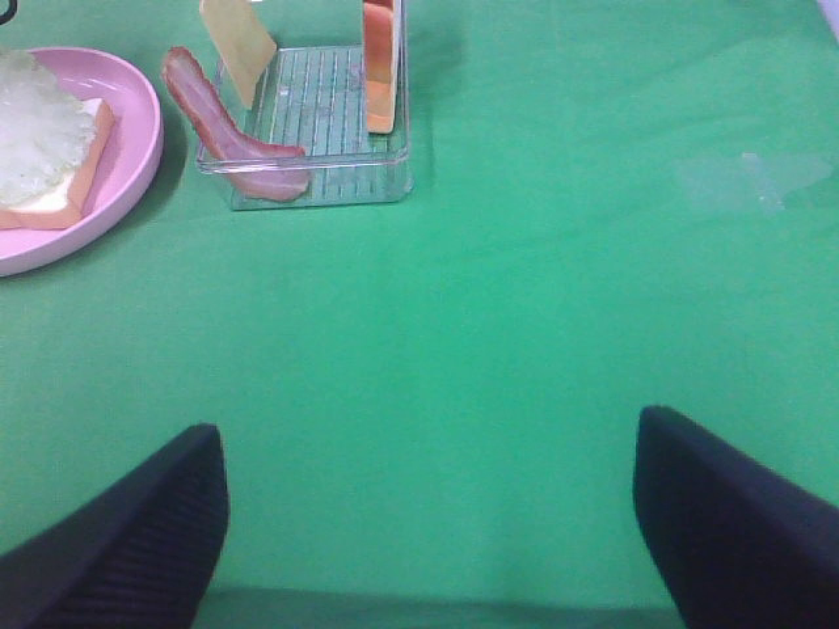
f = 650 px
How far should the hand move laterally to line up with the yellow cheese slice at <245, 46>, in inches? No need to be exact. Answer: Left: 5 in.
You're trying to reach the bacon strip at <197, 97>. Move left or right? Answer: Left.
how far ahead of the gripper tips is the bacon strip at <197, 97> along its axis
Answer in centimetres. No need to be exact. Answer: About 31 cm.
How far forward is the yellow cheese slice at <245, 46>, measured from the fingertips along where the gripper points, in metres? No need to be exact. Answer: About 0.41 m.
